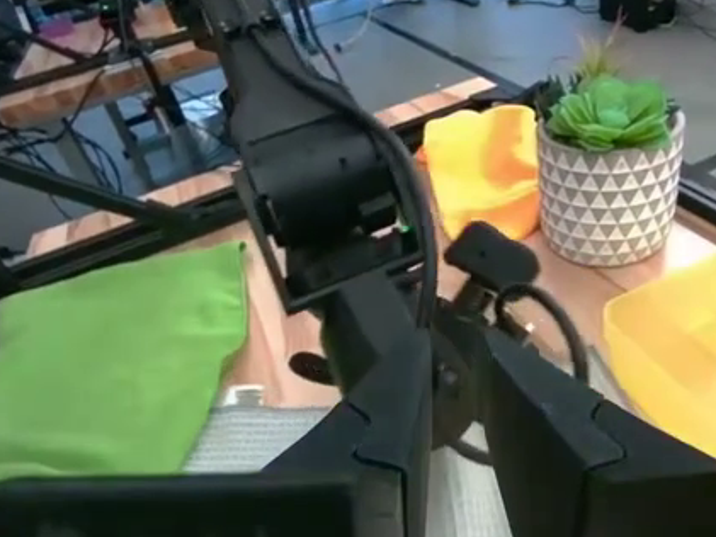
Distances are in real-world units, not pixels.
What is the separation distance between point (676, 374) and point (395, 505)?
1.464 ft

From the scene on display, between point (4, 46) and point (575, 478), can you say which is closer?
point (575, 478)

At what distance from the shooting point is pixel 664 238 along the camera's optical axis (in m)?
0.516

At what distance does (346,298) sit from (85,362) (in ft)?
1.445

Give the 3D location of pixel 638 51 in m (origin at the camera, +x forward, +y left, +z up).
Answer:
(3.253, -1.752, 1.356)

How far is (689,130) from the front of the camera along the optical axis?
7.979 feet

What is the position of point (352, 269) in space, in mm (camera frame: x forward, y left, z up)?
(271, 2, 0)

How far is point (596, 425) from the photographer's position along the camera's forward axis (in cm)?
6.5

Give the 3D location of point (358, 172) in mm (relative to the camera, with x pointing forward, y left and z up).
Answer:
(261, -1, 45)

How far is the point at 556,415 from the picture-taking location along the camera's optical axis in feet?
0.226

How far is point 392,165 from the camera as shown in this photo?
267mm

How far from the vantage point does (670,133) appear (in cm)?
44.7

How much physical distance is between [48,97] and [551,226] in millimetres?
1638

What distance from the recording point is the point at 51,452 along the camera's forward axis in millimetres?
496

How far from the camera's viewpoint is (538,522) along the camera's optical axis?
0.244ft

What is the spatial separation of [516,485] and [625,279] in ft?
1.585

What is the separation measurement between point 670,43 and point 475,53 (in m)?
1.244

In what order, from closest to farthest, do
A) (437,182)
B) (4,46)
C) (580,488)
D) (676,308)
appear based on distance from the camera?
(580,488), (676,308), (437,182), (4,46)

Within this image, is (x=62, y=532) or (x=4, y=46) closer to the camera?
(x=62, y=532)

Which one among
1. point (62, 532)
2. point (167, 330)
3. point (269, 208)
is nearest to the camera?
point (62, 532)

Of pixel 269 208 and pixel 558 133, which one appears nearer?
pixel 269 208

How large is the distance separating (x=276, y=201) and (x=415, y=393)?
0.191 meters

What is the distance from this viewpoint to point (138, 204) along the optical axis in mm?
718
